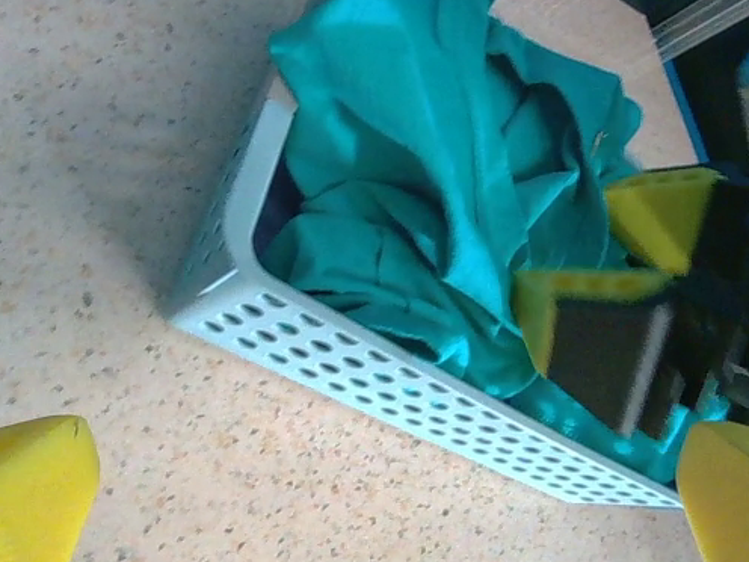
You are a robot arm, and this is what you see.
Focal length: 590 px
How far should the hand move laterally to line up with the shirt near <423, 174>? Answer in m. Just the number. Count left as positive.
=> -0.012
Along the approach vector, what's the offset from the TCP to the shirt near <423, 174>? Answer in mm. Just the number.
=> 118
